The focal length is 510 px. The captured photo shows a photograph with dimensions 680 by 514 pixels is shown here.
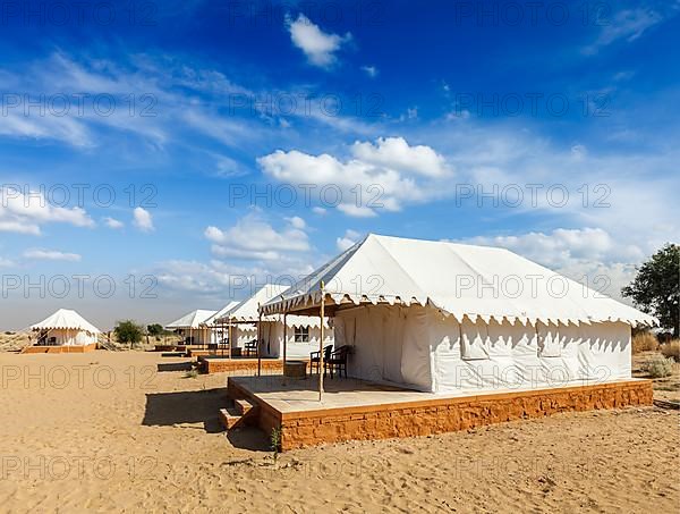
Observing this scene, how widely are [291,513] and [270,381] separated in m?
6.59

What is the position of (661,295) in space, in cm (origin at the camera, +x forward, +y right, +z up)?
(2928, 1854, -222)

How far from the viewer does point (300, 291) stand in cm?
993

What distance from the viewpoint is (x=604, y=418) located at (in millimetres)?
9836

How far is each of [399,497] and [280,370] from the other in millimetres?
12221

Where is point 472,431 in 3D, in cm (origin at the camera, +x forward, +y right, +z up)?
(863, 225, -297)

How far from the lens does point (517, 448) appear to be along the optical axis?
749 cm

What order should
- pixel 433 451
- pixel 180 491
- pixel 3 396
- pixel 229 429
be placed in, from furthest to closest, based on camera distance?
pixel 3 396 > pixel 229 429 > pixel 433 451 > pixel 180 491

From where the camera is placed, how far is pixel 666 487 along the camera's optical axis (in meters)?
5.79

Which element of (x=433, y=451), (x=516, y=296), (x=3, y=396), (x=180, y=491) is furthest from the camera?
(x=3, y=396)

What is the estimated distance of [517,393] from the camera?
952 centimetres

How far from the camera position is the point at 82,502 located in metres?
5.67

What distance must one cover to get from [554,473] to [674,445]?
2774mm

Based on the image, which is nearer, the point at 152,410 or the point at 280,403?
the point at 280,403

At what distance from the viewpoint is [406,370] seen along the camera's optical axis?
10.0 metres

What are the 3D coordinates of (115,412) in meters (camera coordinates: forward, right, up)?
(11.07, -4.91, -3.39)

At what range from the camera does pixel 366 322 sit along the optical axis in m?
12.1

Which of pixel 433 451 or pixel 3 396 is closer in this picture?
pixel 433 451

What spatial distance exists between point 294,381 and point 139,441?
3753 mm

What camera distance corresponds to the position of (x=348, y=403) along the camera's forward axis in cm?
820

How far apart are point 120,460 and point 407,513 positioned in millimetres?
4457

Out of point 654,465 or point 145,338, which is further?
point 145,338

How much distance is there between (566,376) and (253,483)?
7565 millimetres
